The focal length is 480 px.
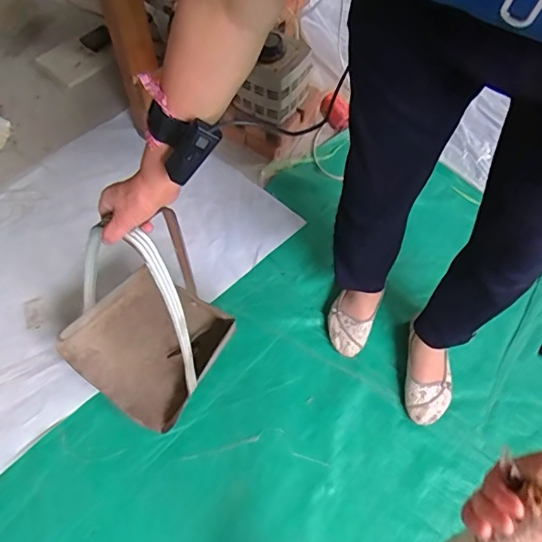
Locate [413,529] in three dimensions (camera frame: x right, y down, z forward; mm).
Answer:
(269, 489, 927)

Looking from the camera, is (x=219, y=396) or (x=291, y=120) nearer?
(x=219, y=396)

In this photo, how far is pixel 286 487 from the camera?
0.95m

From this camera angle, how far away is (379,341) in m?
1.12

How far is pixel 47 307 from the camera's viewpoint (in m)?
1.12

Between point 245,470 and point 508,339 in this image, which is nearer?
point 245,470

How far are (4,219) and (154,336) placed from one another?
55.2 centimetres

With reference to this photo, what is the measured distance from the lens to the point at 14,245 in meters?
1.21

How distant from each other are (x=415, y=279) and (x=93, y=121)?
1.00m

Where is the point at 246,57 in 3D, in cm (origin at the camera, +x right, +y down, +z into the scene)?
(-2.4, -21.0, 47.3)

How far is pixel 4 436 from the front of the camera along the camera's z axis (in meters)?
0.97

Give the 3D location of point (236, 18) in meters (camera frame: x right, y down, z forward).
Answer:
(-0.030, -0.225, 0.430)

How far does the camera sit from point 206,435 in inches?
39.07

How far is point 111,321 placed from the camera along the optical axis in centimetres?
99.6

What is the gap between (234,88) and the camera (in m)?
0.50

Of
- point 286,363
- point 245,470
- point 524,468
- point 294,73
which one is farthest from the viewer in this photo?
point 294,73

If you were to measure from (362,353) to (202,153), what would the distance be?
2.405 ft

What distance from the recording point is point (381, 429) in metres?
1.01

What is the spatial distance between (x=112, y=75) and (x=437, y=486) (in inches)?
54.40

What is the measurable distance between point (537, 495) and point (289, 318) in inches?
29.76

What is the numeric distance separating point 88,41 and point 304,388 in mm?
1198

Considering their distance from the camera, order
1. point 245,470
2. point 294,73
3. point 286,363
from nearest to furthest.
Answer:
point 245,470, point 286,363, point 294,73

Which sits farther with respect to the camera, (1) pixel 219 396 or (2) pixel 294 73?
(2) pixel 294 73
